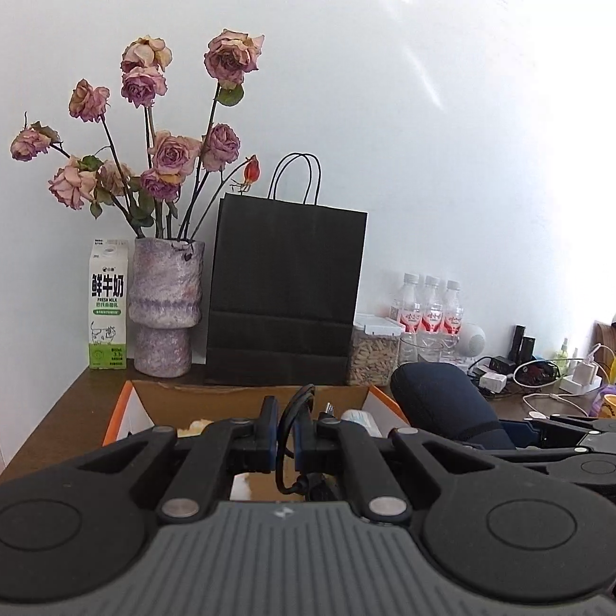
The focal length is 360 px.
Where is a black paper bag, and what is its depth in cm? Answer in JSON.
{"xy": [286, 261], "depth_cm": 59.9}
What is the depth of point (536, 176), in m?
0.770
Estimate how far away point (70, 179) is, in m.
0.393
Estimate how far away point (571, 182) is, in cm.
80.1
